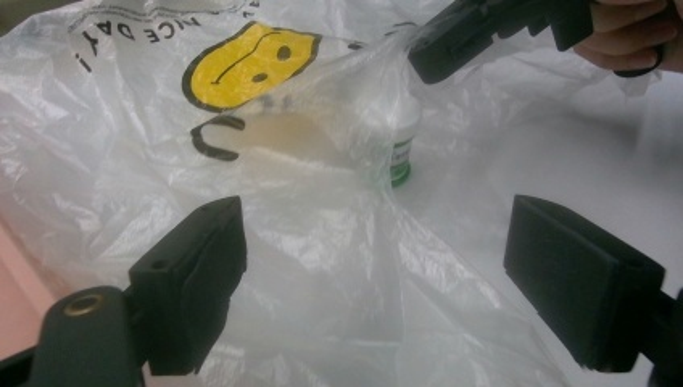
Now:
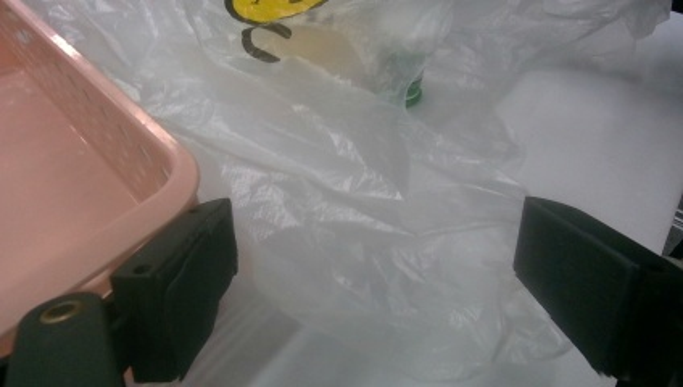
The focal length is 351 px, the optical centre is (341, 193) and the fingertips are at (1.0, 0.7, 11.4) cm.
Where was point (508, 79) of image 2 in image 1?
[499, 137]
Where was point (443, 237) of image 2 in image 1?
[444, 357]
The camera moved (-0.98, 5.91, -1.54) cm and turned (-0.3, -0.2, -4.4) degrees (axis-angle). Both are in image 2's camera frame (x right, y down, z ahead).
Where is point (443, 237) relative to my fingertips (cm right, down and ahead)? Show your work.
Match in image 1: (444, 357)
Lens distortion: small
Without the rotation = (444, 357) rotated by (0.3, 0.2, 4.4) degrees = (432, 362)
Parallax in y = 362 - 237 = 125 px
Pixels from centre = 362 - 193 = 169 px
Depth = (focal length * move down - pixels from centre * move ahead) / parallax = (351 * 5.91 - 169 * (-1.54)) / 125 = (2074.41 - (-260.26)) / 125 = 2334.67 / 125 = 18.7 cm
Right of the camera = (x - centre x) * depth / focal length = (443 - 341) * 18.7 / 351 = 5.4 cm
Down from the camera = (y - centre y) * depth / focal length = (237 - 193) * 18.7 / 351 = 2.3 cm
Offset = (right, down, depth) - fingertips = (5.4, 2.3, 18.7) - (1.0, 0.7, 11.4) = (4.4, 1.6, 7.3) cm
Would the fingertips close on that exact spot? no
